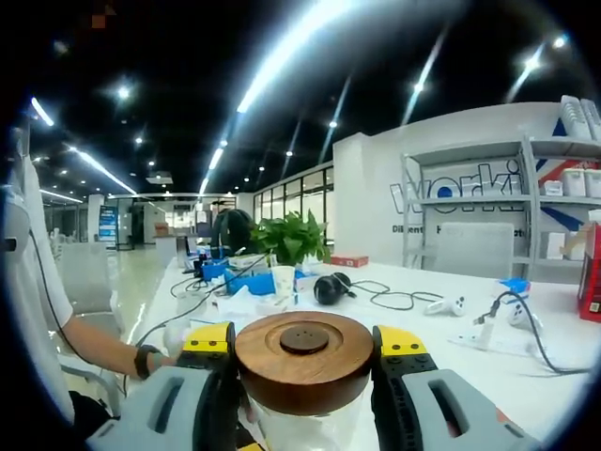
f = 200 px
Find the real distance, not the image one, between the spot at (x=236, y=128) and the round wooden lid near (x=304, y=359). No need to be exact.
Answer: About 364 cm, straight-line.
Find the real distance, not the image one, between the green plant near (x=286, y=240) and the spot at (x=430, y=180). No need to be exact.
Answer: About 233 cm, straight-line.
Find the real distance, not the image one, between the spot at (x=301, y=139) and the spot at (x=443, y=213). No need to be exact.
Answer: About 282 cm, straight-line.
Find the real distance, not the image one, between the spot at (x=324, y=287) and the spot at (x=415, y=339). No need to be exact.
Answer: About 50 cm, straight-line.
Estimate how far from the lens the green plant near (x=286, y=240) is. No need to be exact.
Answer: Close to 76 cm.
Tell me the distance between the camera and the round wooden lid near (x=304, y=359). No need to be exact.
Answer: The round wooden lid near (x=304, y=359) sits about 8 cm away.
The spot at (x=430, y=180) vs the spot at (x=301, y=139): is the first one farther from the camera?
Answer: no
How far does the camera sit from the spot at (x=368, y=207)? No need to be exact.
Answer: The spot at (x=368, y=207) sits about 299 cm away.
